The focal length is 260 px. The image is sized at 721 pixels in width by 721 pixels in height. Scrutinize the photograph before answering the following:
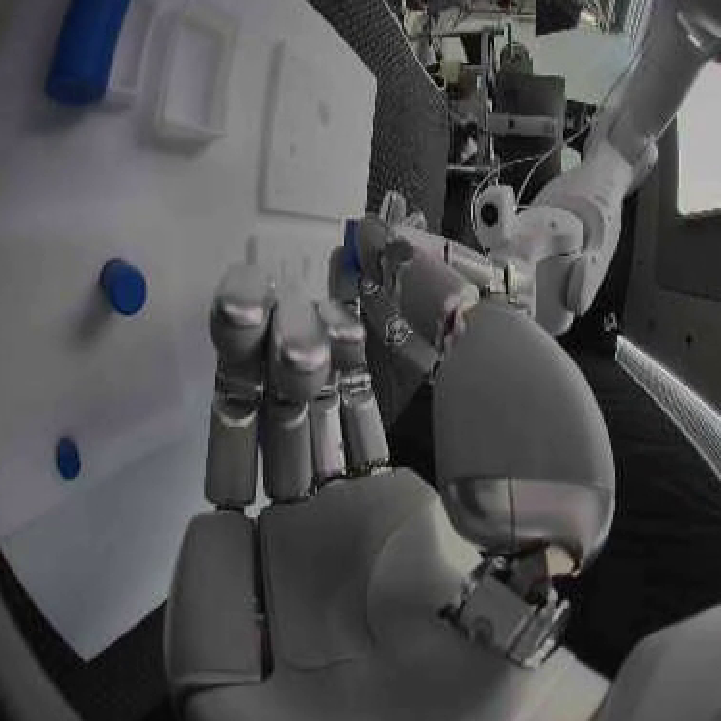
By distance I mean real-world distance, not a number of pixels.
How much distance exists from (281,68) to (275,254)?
4.67 inches

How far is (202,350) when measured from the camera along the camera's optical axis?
0.523 ft

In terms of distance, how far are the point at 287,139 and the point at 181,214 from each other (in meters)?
0.096

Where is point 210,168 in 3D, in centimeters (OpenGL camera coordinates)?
(-9.6, 9.1, -12.9)

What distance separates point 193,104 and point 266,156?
63 millimetres

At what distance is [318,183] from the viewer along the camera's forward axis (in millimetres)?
209

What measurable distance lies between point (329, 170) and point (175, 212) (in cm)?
14.7

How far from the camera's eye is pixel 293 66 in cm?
14.9

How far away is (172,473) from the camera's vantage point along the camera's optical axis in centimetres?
15.2

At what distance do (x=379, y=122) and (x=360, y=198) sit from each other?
0.101 metres

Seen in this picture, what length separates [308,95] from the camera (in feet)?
0.562

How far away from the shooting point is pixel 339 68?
188 mm

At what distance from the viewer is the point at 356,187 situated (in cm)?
26.5

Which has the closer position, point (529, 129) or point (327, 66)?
point (327, 66)

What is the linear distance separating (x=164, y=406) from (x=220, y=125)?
13.6 centimetres

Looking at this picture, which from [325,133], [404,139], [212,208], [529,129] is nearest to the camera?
[212,208]

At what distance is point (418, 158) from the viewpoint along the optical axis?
16.01 inches

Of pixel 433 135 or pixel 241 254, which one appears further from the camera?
pixel 433 135

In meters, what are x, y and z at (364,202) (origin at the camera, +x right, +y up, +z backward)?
(0.003, 0.149, -0.285)

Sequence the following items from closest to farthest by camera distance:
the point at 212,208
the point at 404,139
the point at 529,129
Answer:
the point at 212,208 → the point at 404,139 → the point at 529,129

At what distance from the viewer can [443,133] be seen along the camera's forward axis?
493 millimetres

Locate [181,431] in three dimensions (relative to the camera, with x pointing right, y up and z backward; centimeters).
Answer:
(-12.1, -4.1, -15.4)

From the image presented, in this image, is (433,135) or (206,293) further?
(433,135)
